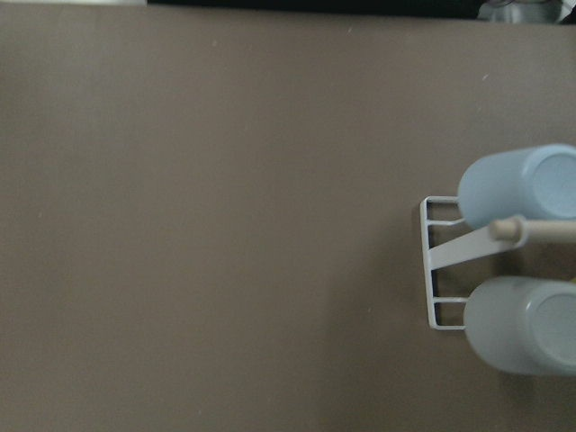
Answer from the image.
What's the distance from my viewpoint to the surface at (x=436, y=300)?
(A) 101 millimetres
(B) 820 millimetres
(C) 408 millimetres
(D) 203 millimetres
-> (C) 408 millimetres
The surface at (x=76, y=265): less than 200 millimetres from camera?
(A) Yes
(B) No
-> (B) No
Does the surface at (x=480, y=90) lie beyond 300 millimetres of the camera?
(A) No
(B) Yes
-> (B) Yes
